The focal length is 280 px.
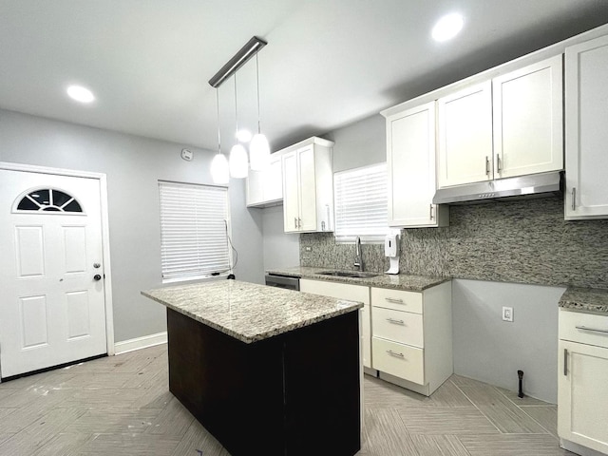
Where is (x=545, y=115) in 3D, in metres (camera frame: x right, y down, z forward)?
(1.60, -0.74, 1.87)

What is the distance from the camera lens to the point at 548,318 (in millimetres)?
2182

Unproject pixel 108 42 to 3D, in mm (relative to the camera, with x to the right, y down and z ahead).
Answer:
(-1305, -1241, 1896)

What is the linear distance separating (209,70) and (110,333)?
3176 mm

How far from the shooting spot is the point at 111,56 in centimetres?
204

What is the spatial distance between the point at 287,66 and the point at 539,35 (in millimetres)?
1735

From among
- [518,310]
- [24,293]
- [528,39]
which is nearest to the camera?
[528,39]

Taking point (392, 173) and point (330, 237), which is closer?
point (392, 173)

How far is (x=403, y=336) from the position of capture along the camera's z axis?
2.39m

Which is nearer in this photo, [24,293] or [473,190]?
[473,190]

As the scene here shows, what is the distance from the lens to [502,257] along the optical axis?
7.76 feet

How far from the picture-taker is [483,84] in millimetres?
2117

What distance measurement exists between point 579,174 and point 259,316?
2100mm

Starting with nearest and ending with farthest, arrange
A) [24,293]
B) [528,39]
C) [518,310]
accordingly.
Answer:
[528,39]
[518,310]
[24,293]

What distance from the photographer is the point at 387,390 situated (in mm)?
2482

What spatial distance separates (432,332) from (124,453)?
2.38 metres

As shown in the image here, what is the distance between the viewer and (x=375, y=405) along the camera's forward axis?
228 centimetres

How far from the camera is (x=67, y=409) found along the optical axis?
7.61 feet

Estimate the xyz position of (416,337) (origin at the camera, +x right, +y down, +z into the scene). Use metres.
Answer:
(0.92, 0.89, 2.31)

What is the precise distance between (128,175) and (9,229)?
1.24 m

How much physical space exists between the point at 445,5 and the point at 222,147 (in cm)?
329

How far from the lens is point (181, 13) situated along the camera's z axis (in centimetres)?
167
